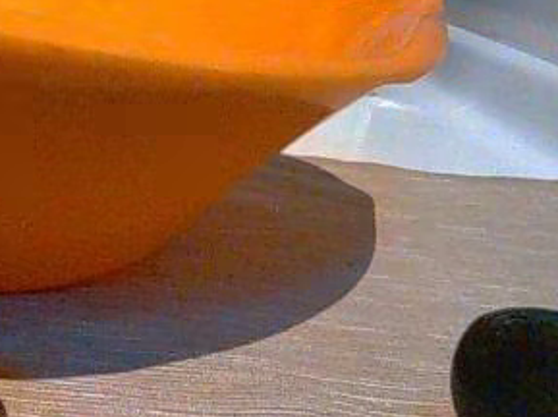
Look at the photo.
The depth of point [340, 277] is 0.191 m.
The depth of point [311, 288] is 0.182 m.
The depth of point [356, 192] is 0.257 m.
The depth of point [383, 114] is 0.399 m.
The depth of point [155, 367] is 0.138 m.
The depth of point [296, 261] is 0.195 m.
